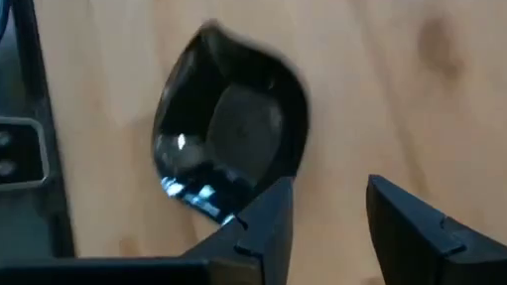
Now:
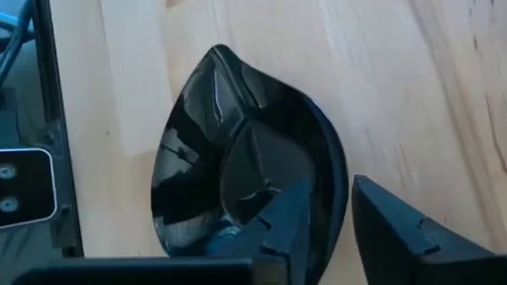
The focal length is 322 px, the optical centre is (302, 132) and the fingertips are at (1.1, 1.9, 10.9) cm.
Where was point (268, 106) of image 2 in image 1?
[246, 71]
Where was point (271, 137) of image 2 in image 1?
[249, 95]
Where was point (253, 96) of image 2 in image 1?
[235, 64]
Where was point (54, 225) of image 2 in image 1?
[39, 193]
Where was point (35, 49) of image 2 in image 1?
[15, 34]
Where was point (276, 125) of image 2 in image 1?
[253, 86]
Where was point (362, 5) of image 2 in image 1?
out of view
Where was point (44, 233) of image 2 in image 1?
[31, 200]
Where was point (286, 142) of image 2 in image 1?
[261, 98]
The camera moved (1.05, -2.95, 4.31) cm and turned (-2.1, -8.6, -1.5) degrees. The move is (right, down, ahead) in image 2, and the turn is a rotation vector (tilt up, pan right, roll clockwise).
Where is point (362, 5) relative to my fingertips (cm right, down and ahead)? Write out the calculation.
Same point in image 1: out of view, so can't triangulate
Depth by eye ≈ 12.3 cm
Right of the camera = (x - centre x) × depth / focal length = (362 - 302) × 12.3 / 322 = 2.3 cm
Down from the camera = (y - centre y) × depth / focal length = (5 - 132) × 12.3 / 322 = -4.9 cm
From the fingertips = (right, down, depth) - fingertips = (2.3, -4.9, 12.3) - (1.1, 1.9, 10.9) = (1.2, -6.8, 1.4) cm
Between the fingers? no
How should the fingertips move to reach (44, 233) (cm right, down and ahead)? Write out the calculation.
Same point in image 1: (31, 200)
Lens distortion: small
With the camera's turn undone = (31, 200) rotated by (2.1, 8.6, 1.5) degrees = (105, 176)
Shift in x = 105 - 44 = 61 px
Pixels from centre = 105 - 302 = -197 px
Depth = (focal length × move right - pixels from centre × move ahead) / shift = (322 × 1.05 - (-197) × 4.31) / 61 = (338.1 - (-849.07)) / 61 = 1187.17 / 61 = 19.5 cm
Right of the camera ≈ -15.9 cm
Down from the camera ≈ 6.2 cm
From the fingertips = (right, down, depth) - fingertips = (-15.9, 6.2, 19.5) - (1.1, 1.9, 10.9) = (-17.0, 4.3, 8.6) cm
Between the fingers? no
